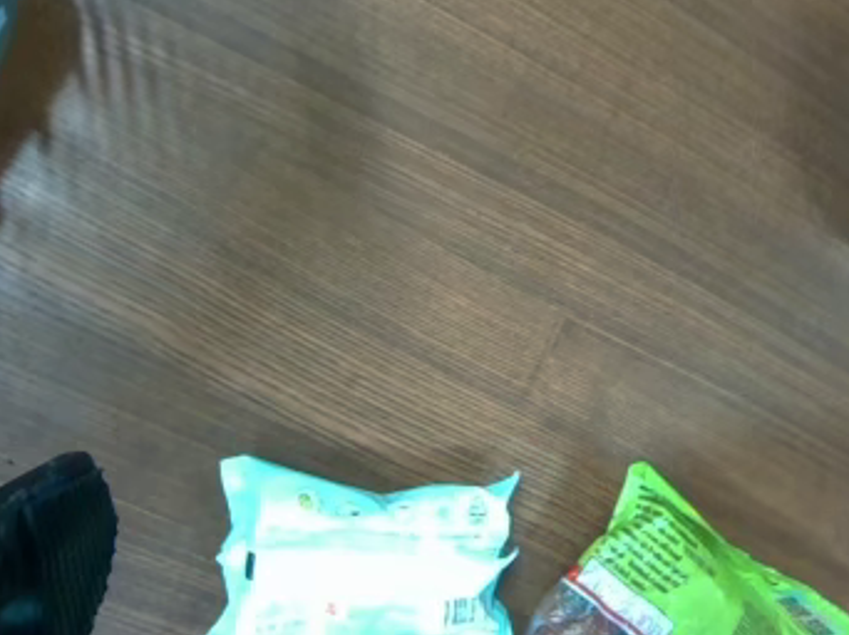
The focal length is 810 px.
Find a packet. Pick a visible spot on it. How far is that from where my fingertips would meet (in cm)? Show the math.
Where the fingertips would meet: at (508, 495), depth ≈ 9.5 cm
Packet: at (361, 569), depth ≈ 31.2 cm
Ahead = object depth - fingertip depth = 31.2 - 9.5 = 21.7 cm
Right of the fingertips ≈ -6.0 cm
Down from the fingertips ≈ 10.6 cm
Distance = √(ahead² + right² + down²) = √(21.7² + (-6.0)² + 10.6²) = 24.9 cm
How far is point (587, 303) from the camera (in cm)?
39.8
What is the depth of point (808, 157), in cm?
45.6
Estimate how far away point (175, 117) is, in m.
0.351
